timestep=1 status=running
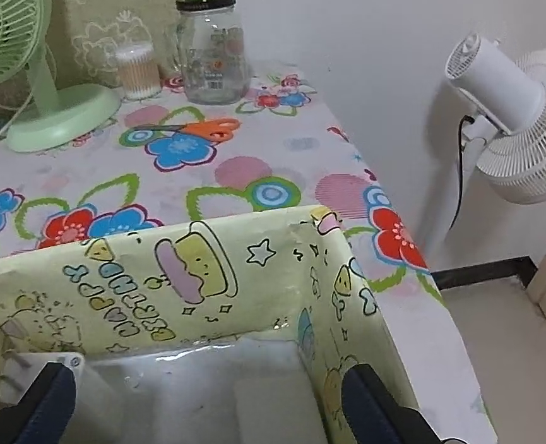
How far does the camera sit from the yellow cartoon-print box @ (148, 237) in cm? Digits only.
16.0
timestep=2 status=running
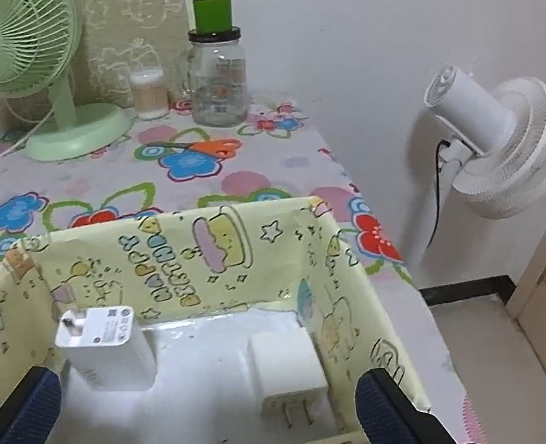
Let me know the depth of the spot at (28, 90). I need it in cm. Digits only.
41.0
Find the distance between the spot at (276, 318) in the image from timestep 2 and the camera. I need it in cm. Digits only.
27.1
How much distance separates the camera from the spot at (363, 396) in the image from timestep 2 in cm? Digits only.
10.3
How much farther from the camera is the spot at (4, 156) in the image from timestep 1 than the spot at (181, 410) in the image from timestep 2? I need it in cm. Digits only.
21.2
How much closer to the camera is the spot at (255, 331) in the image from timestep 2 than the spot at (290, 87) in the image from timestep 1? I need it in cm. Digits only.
25.6
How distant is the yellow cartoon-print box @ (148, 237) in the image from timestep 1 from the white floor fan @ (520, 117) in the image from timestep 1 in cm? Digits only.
59.1
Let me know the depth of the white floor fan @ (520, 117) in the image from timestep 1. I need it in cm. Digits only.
50.5
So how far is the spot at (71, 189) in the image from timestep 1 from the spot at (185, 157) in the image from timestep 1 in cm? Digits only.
12.3
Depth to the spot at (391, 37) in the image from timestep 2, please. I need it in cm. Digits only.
65.3
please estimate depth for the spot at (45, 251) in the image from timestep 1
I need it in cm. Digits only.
15.3
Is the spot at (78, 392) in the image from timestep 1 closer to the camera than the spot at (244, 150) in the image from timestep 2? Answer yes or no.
Yes.
